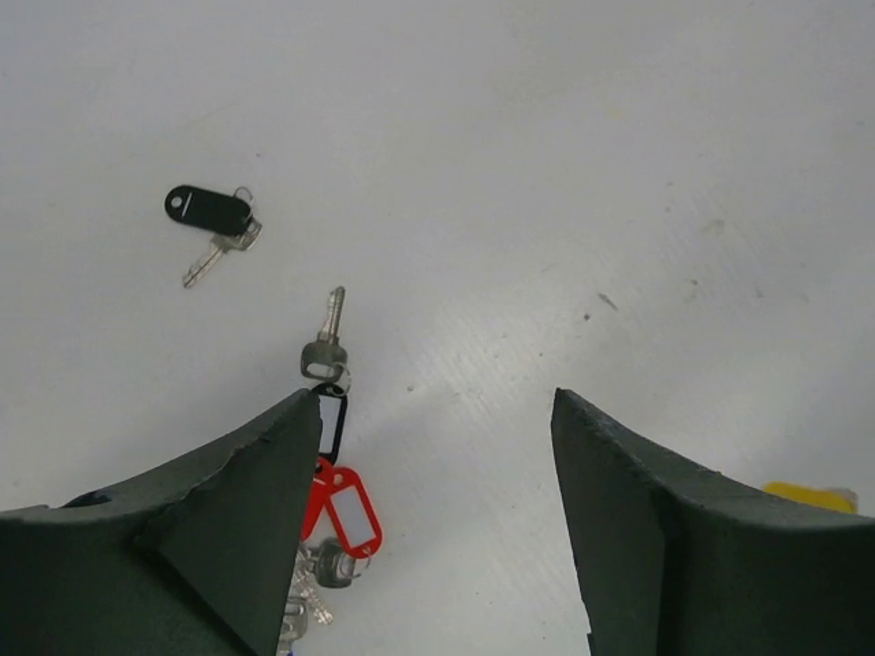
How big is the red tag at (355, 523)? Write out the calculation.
Physical span ≈ 5.0 cm
Edge pixels: (334, 468), (369, 557)
Apparent span = sqrt((369 - 334)^2 + (557 - 468)^2) = 96 px
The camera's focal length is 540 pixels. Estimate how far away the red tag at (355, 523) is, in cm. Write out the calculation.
Depth = focal length * physical span / apparent span = 540 * 5.0 / 96 = 28.1 cm
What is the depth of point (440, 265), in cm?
30.7
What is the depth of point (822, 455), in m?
0.318
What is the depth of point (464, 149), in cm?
31.6
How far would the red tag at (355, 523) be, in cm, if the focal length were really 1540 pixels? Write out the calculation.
Depth = focal length * physical span / apparent span = 1540 * 5.0 / 96 = 80.2 cm
